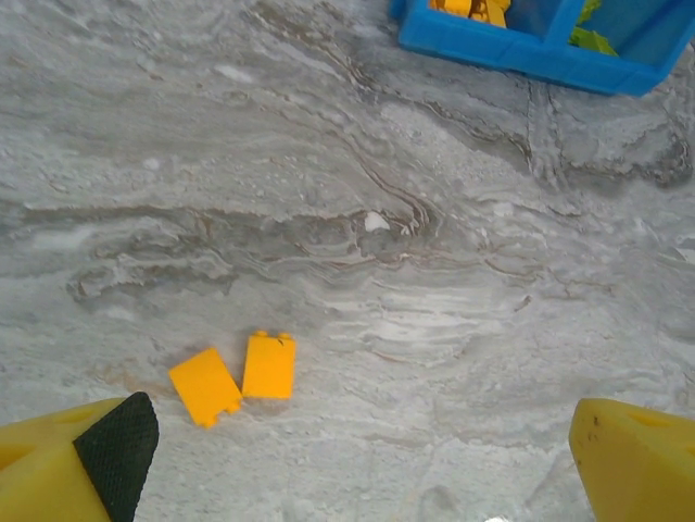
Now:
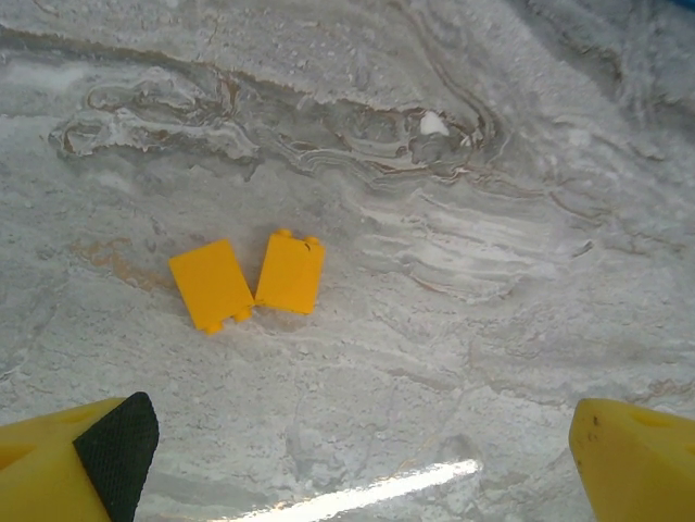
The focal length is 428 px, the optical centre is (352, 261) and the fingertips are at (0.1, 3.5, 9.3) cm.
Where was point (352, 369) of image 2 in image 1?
[333, 440]
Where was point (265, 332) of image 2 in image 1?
[254, 419]
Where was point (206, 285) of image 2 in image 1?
[201, 387]
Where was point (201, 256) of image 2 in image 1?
[194, 363]
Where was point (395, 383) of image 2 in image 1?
[372, 447]
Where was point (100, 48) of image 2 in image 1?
[102, 210]
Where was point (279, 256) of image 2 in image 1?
[258, 353]
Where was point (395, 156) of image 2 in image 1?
[347, 253]
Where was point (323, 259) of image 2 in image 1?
[296, 349]
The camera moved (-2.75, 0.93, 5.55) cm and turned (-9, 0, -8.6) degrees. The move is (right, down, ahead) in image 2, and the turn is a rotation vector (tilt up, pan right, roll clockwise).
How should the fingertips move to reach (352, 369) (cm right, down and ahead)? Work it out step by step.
Match in image 1: (333, 440)
Lens distortion: small
Corrected for the turn = (333, 440) rotated by (9, 0, 8.6) degrees = (314, 361)
Shift in x = 314 − 352 = -38 px
Pixels from centre = 314 − 352 = -38 px
Depth = (focal length × move right − pixels from centre × move ahead) / shift = (428 × (-2.75) − (-38) × 5.55) / (-38) = (-1177 − (-210.9)) / (-38) = -966.1 / (-38) = 25.4 cm
Right of the camera = (x − centre x) × depth / focal length = (352 − 352) × 25.4 / 428 = 0.0 cm
Down from the camera = (y − centre y) × depth / focal length = (369 − 261) × 25.4 / 428 = 6.4 cm
Offset = (right, down, depth) − fingertips = (0.0, 6.4, 25.4) − (0.1, 3.5, 9.3) = (-0.1, 2.9, 16.1) cm
Between the fingers? no
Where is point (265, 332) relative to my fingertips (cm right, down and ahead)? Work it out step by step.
Match in image 1: (254, 419)
Lens distortion: small
Corrected for the turn = (254, 419) rotated by (9, 0, 8.6) degrees = (241, 331)
Shift in x = 241 − 265 = -24 px
Pixels from centre = 241 − 352 = -111 px
Depth = (focal length × move right − pixels from centre × move ahead) / shift = (428 × (-2.75) − (-111) × 5.55) / (-24) = (-1177 − (-616.05)) / (-24) = -560.95 / (-24) = 23.4 cm
Right of the camera = (x − centre x) × depth / focal length = (265 − 352) × 23.4 / 428 = -4.8 cm
Down from the camera = (y − centre y) × depth / focal length = (332 − 261) × 23.4 / 428 = 3.9 cm
Offset = (right, down, depth) − fingertips = (-4.8, 3.9, 23.4) − (0.1, 3.5, 9.3) = (-4.9, 0.4, 14.1) cm
Between the fingers? no
